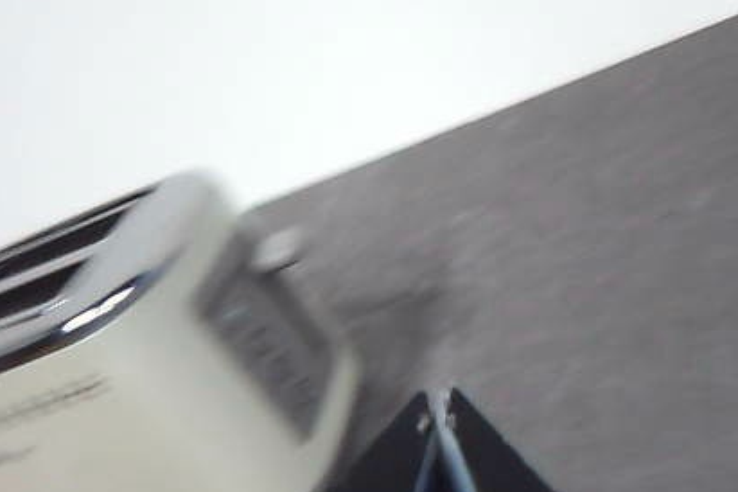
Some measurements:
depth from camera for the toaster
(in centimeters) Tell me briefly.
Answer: Estimated at 38.8 centimetres.
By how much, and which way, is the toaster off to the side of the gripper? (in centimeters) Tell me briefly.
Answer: Roughly 16.9 centimetres left for the toaster.
